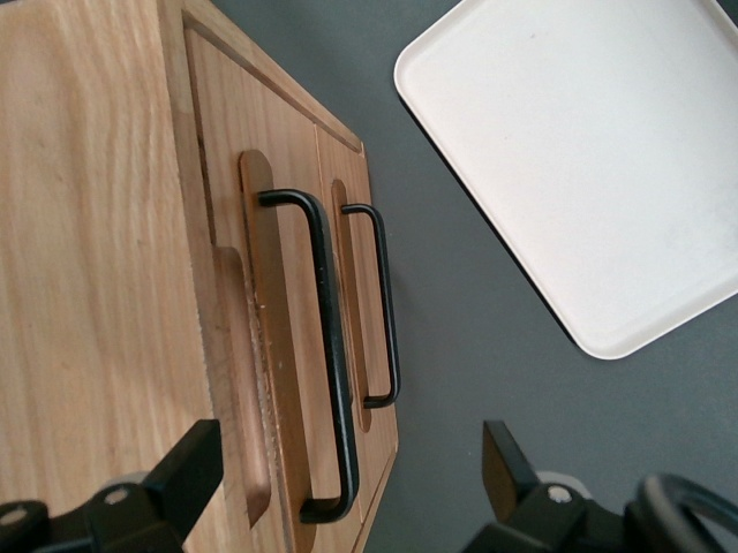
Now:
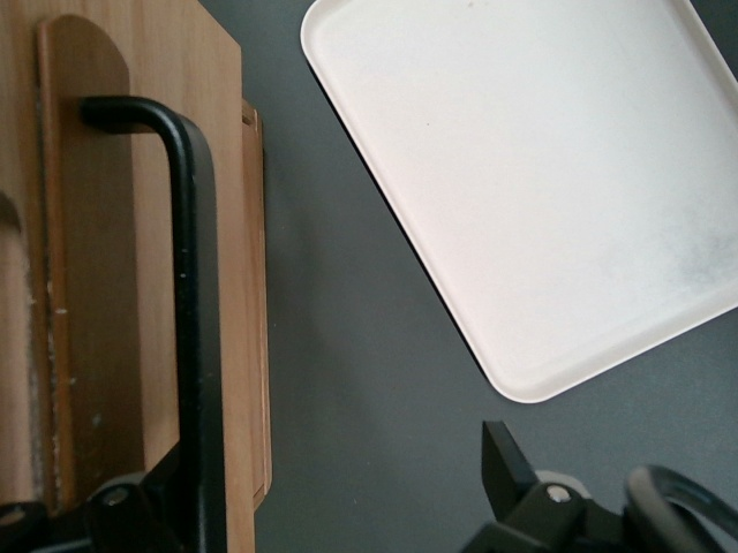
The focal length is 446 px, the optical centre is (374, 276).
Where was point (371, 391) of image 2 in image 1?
[475, 360]
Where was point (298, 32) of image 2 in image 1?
[391, 76]
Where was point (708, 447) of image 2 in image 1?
out of view
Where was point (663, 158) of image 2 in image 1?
[712, 144]
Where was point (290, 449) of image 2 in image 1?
[410, 414]
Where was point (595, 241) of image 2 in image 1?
[657, 219]
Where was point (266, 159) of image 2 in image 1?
[372, 179]
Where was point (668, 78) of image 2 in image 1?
[711, 77]
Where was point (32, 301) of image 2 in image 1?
moved
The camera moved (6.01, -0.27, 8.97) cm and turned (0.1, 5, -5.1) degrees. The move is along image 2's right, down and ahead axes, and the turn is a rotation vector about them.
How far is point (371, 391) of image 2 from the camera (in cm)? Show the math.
Same point in image 1: (475, 360)
Lens distortion: small
Corrected for the turn = (475, 360) rotated by (-0.1, -5, 5.1) degrees = (427, 366)
Disparity in x = 427 − 371 = 56 px
Pixels from centre = 427 − 374 = 53 px
Depth = (focal length × move right − pixels from centre × move ahead) / disparity = (446 × 6.01 − 53 × 8.97) / 56 = (2680.46 − 475.41) / 56 = 2205.05 / 56 = 39.4 cm
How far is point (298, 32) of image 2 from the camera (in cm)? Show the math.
Same point in image 1: (391, 76)
Lens distortion: small
Corrected for the turn = (391, 76) rotated by (-0.1, -5, 5.1) degrees = (370, 78)
Disparity in x = 370 − 298 = 72 px
Pixels from centre = 370 − 374 = -4 px
Depth = (focal length × move right − pixels from centre × move ahead) / disparity = (446 × 6.01 − (-4) × 8.97) / 72 = (2680.46 − (-35.88)) / 72 = 2716.34 / 72 = 37.7 cm
